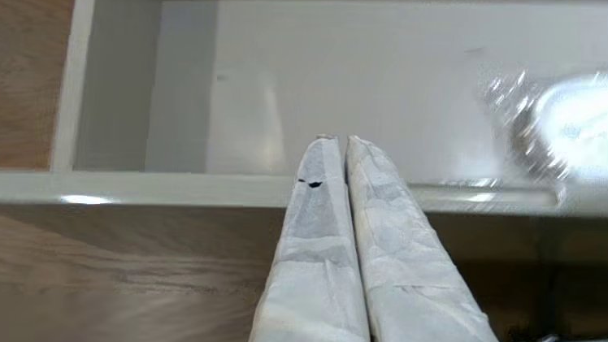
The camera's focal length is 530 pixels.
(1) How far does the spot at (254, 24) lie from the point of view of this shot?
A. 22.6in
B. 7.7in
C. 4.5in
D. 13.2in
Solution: A. 22.6in
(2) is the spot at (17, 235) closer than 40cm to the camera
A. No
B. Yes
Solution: A. No
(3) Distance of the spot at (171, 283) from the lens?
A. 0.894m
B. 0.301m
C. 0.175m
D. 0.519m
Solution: A. 0.894m
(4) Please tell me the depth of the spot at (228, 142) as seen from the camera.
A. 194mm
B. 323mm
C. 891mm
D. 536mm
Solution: D. 536mm
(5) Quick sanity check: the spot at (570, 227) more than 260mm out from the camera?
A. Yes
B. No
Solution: A. Yes
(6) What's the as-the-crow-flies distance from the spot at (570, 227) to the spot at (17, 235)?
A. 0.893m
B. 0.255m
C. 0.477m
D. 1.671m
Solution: A. 0.893m
